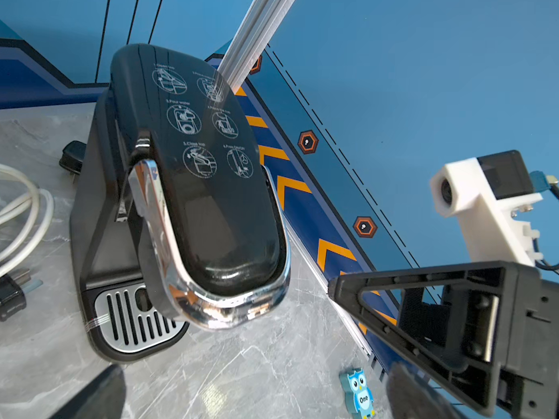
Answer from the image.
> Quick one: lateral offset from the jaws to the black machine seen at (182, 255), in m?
Roughly 0.041 m left for the black machine seen at (182, 255).
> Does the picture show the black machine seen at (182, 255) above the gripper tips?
Yes.
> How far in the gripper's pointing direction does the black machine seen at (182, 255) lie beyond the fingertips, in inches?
About 2.4 in along the axis.
